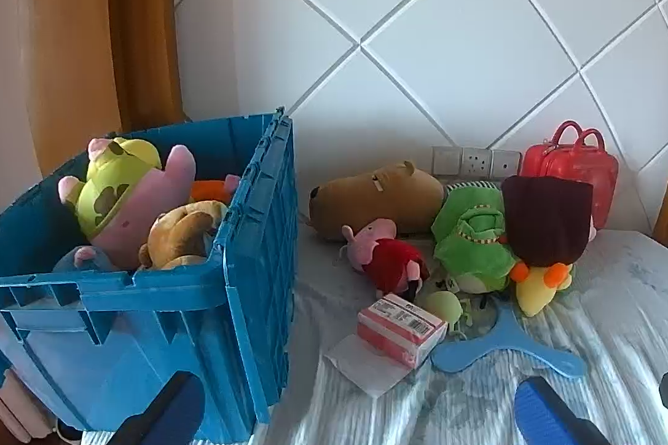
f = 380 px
[request] left or right: which way does the tan plush at pixel (406,195) go to reach the blue crate at pixel (96,342)?
[reply] left
[request] If the green plush at pixel (467,228) were picked up and set down at the blue crate at pixel (96,342), which way would it have moved across the image: left or right?
[reply] left
[request] Imagine the robot picked up the tan plush at pixel (406,195) and placed it at the blue crate at pixel (96,342). Would it have moved the object closer to the camera or farther from the camera?
[reply] closer
[request] if the fingers only open to 8 cm, is the green plush at pixel (467,228) narrow enough for them?
[reply] No
[request] In screen terms, is the green plush at pixel (467,228) up or down from the blue crate at pixel (96,342)?
[reply] up
[request] If the gripper picked up the green plush at pixel (467,228), would it bring it closer to the camera or farther from the camera to place it at the blue crate at pixel (96,342)?
[reply] closer
[request] Quick one: in the image, is the tan plush at pixel (406,195) down or up from the blue crate at pixel (96,342)?
[reply] up
